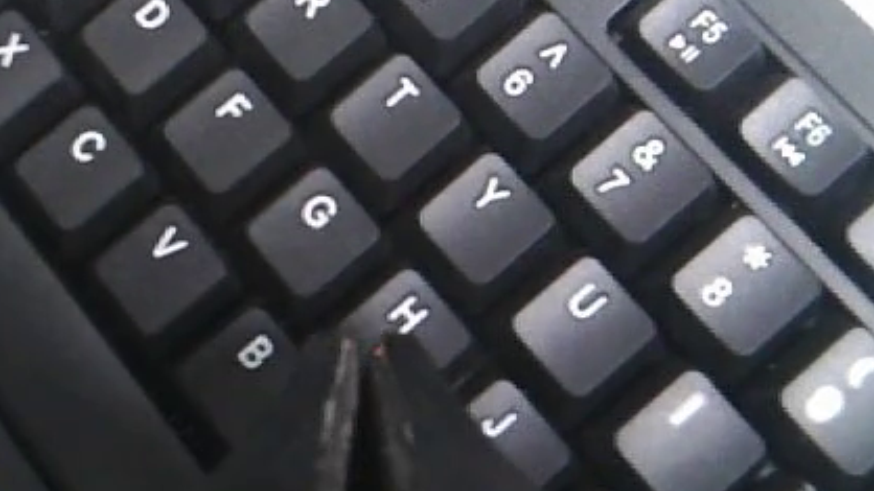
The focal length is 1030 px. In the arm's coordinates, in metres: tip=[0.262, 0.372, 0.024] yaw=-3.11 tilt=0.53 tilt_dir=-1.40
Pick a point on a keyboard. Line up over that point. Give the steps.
Keyboard: at (162, 30)
Going straight down, the gripper lands at: (364, 451)
Error right in the image ≈ -0.030 m
Error up in the image ≈ 0.058 m
Image right, in the arm's axes = (cos(yaw), sin(yaw)) = (cos(-3.11), sin(-3.11)) = (-1.000, -0.032)
Image up, in the arm's axes = (-sin(yaw), cos(yaw)) = (0.032, -1.000)
Move = error right × image right + error up × image up = -0.030 × (-1.000, -0.032) + 0.058 × (0.032, -1.000) = (0.032, -0.057) m
Goal = tip + move = (0.262, 0.372) + (0.032, -0.057) = (0.294, 0.315) m
Length of the move = √(0.032² + (-0.057)²) = 0.065 m
Lined up before the move (within 0.02 m)? 0.065 ≥ 0.02, so no
